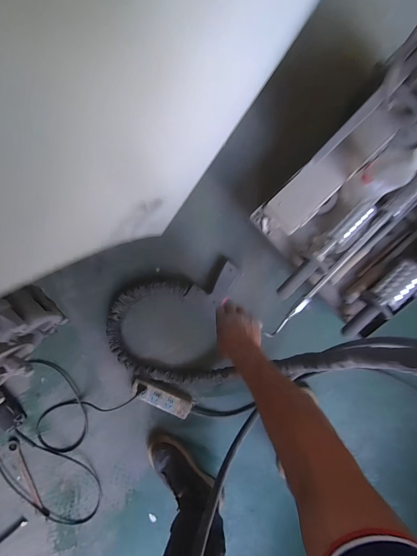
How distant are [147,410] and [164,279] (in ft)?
1.30

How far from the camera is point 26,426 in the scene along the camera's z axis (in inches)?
31.88

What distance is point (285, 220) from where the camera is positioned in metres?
0.65

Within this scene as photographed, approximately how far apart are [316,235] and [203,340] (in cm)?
40.8

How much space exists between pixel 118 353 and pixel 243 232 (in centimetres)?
48.8

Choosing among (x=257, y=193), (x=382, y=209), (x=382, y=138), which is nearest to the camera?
(x=382, y=138)

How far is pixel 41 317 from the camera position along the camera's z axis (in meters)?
0.46

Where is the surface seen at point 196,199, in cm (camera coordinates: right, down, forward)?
(-3.5, -22.0, 78.5)

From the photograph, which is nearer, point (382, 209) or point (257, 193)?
point (382, 209)

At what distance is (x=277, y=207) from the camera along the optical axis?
645 millimetres

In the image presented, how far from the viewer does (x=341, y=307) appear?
691 millimetres

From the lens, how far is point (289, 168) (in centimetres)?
73.3

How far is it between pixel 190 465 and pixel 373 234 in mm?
778

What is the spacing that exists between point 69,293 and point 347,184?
2.588ft

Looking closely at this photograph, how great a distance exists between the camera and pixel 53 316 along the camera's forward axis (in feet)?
1.60

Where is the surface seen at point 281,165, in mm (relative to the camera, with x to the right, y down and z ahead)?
(194, -298, 740)

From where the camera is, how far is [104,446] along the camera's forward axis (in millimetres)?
825

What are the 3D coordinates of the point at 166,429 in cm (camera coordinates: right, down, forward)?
(-12.3, 44.6, 82.2)

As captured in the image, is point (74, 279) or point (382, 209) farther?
point (74, 279)

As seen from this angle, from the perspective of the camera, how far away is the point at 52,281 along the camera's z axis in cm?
76.9

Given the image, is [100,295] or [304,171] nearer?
[304,171]

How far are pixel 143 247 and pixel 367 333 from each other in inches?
24.55

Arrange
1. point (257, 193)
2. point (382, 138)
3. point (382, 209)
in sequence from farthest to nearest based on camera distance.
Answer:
point (257, 193) → point (382, 209) → point (382, 138)
